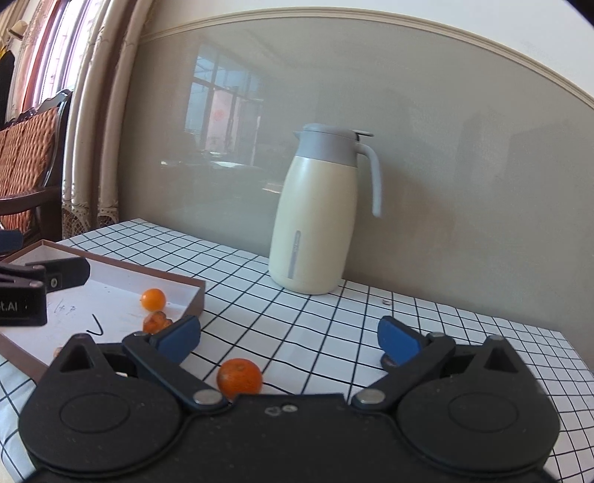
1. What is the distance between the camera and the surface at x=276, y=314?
about 15.4 in
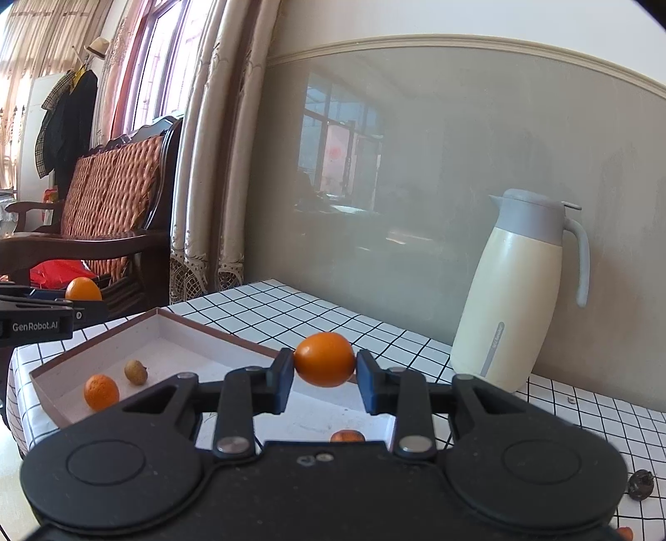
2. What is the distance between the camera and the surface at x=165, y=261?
about 30.0 in
